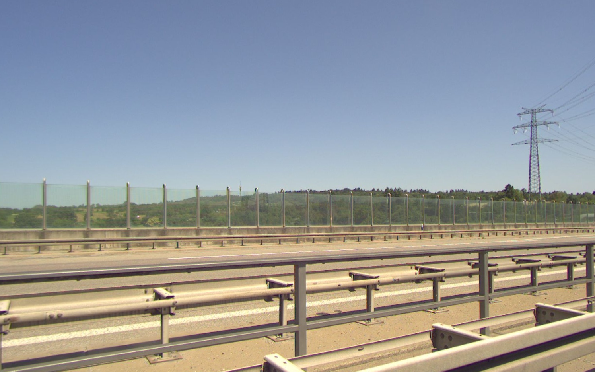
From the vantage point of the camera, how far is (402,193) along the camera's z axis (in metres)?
33.5

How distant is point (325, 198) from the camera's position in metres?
28.9

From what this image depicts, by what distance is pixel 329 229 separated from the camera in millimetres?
27166

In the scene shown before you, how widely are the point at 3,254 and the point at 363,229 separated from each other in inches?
848

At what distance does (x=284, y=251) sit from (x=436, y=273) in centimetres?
1232

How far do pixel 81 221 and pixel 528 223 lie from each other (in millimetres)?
43212

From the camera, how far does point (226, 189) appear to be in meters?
24.6

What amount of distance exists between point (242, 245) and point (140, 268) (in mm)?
11148

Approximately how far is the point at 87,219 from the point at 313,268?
48.3ft

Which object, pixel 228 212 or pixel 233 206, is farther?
pixel 233 206

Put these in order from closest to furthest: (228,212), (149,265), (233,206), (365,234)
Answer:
(149,265)
(228,212)
(365,234)
(233,206)

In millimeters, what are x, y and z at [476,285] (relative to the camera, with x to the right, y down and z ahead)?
(3570, 1910, 7859)

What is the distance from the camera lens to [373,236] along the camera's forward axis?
2983 cm

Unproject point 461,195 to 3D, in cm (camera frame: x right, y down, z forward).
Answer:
(1561, 88, 3773)

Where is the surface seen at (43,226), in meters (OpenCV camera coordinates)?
(-12.82, 1.95, 19.27)

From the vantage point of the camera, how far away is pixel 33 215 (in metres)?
19.1

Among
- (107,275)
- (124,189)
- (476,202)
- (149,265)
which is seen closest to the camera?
(107,275)

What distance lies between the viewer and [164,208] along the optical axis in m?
22.5

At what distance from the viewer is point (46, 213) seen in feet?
63.6

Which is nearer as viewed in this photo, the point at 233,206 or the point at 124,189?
the point at 124,189

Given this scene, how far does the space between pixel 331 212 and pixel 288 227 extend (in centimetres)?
386

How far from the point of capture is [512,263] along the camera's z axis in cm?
678
